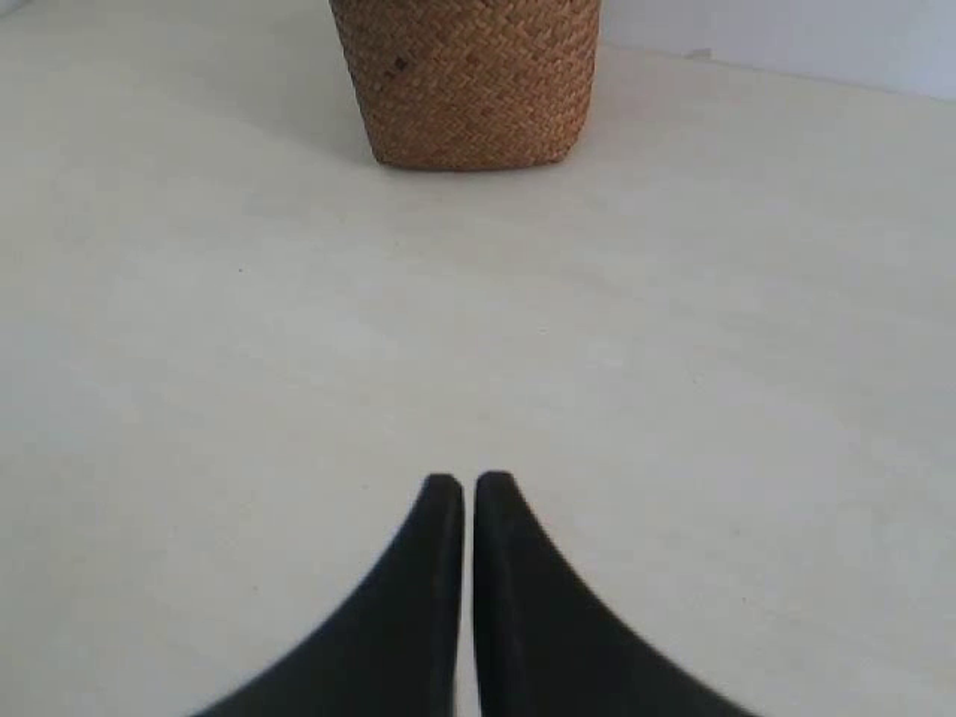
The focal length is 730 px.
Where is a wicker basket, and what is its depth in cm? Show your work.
Pixel: (466, 82)
Endpoints: (354, 85), (590, 85)
Size in pixels = 590 − 354 = 236 px
True size ≈ 18.1 cm
Distance from the camera = focal length × true size ÷ size in pixels = 730 × 18.1 ÷ 236 = 56.0 cm
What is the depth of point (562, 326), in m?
0.485
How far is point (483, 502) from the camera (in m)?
0.108
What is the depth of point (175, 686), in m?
0.355
